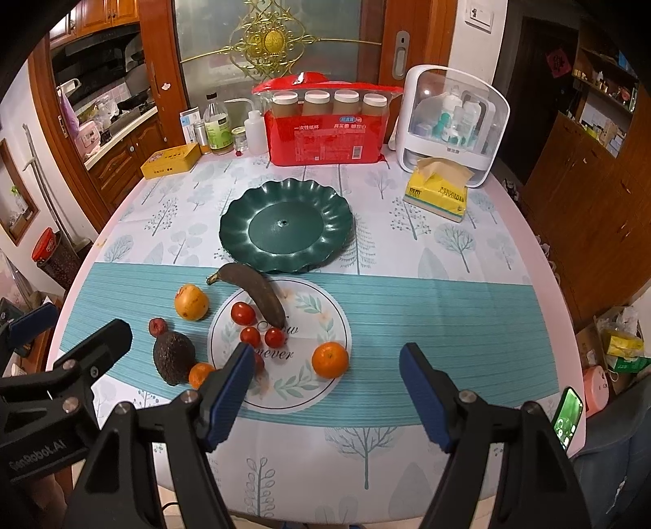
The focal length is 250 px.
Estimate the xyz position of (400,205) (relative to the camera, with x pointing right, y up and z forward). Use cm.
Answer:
(15.9, 15.9, 49.9)

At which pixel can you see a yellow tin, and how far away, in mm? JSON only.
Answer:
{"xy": [171, 161], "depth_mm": 555}

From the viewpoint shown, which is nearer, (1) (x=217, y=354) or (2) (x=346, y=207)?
(1) (x=217, y=354)

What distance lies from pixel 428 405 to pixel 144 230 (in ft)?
2.02

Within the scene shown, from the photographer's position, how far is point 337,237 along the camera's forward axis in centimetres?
41.4

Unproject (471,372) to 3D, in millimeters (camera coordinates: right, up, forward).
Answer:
(213, -137, 302)

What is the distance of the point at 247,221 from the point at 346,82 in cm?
37.6

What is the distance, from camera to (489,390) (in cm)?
28.5

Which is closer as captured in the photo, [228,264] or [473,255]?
[228,264]

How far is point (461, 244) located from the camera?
442 millimetres

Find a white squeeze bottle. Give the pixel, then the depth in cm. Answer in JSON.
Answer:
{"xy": [256, 132], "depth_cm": 56.8}

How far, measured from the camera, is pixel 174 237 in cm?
44.0

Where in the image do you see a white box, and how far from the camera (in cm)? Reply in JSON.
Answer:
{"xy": [452, 121], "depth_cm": 47.6}

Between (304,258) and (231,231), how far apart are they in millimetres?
151

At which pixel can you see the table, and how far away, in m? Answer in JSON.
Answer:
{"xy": [508, 243], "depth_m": 0.452}

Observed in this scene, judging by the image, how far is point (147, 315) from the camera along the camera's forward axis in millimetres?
340

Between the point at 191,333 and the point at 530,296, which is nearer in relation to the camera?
the point at 191,333

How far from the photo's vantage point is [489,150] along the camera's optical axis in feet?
1.50

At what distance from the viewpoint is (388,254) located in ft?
1.38

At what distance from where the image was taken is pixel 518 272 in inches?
16.02

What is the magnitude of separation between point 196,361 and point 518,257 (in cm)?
64.7
